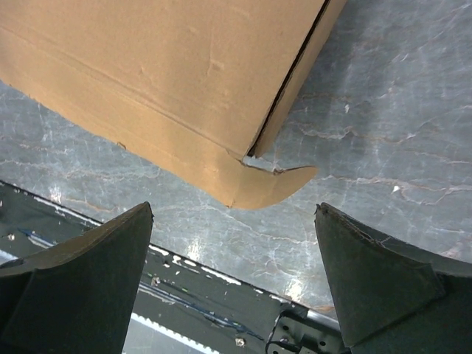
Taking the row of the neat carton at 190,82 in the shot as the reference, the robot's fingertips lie below it.
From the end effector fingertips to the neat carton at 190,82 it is 0.08 m.
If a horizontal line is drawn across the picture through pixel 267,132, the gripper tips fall below it.
